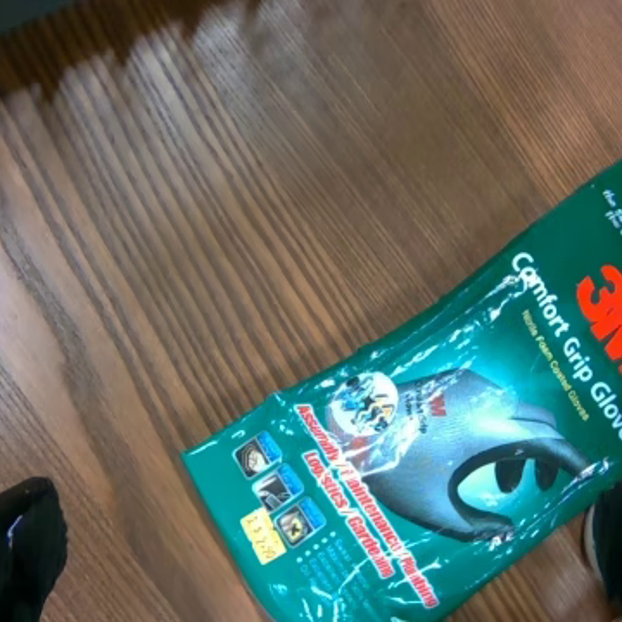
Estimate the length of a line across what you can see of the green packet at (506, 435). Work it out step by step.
True size ≈ 12.5 cm
Edges: (423, 312), (564, 522)
Size in pixels = sqrt((564 - 423)^2 + (522 - 312)^2) = 253 px
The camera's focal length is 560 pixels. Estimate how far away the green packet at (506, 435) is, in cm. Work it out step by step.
Depth = focal length * true size / size in pixels = 560 * 12.5 / 253 = 27.7 cm
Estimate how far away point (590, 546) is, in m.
0.287
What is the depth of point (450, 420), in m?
0.265
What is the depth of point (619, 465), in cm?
28.1
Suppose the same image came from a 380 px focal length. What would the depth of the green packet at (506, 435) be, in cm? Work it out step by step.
Depth = focal length * true size / size in pixels = 380 * 12.5 / 253 = 18.8 cm
